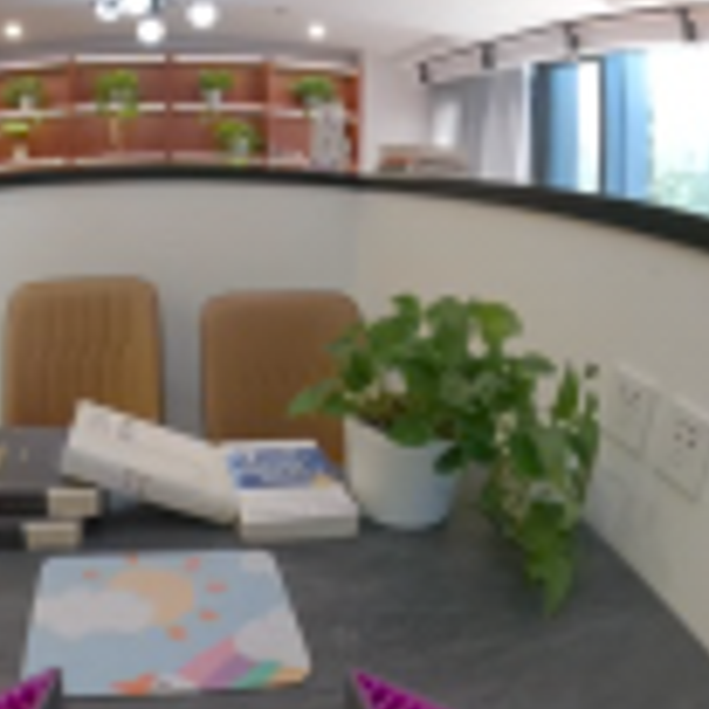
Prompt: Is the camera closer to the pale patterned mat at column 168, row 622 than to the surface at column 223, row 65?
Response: yes

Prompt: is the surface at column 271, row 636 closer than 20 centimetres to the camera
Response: no

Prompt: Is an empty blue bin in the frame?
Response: no

